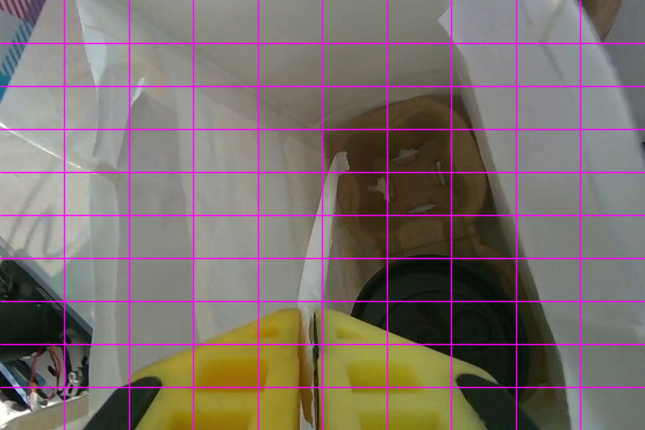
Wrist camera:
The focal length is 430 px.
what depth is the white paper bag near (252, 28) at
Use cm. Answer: 18.2
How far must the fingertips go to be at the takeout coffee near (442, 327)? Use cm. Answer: 13.9
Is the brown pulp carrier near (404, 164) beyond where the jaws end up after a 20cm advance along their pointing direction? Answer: yes
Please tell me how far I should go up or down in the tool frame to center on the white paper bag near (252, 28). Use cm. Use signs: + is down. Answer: -4.7
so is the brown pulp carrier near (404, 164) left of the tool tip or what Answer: no
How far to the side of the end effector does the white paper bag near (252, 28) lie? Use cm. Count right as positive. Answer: -2.3
